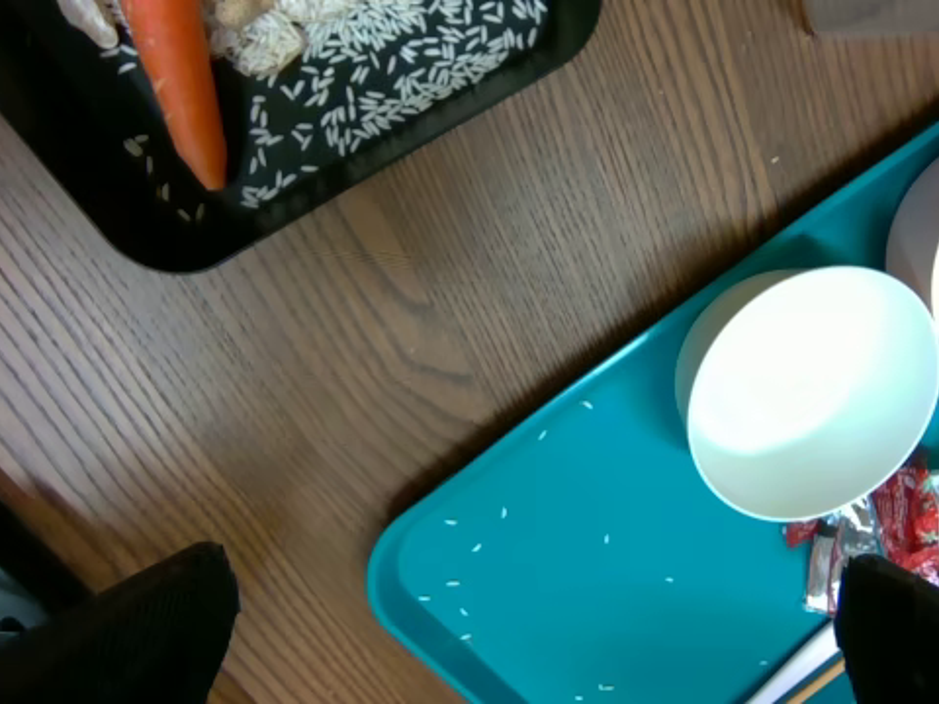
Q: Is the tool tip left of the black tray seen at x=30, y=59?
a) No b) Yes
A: a
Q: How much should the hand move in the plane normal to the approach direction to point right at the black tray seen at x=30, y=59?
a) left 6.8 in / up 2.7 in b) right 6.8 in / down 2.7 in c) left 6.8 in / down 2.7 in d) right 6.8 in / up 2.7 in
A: a
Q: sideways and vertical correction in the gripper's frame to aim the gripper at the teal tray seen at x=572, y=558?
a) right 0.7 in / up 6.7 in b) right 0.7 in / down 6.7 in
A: b
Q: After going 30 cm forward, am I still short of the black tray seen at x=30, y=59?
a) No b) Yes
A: a
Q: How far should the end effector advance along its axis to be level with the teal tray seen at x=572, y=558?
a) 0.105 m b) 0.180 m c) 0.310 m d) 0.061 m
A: b
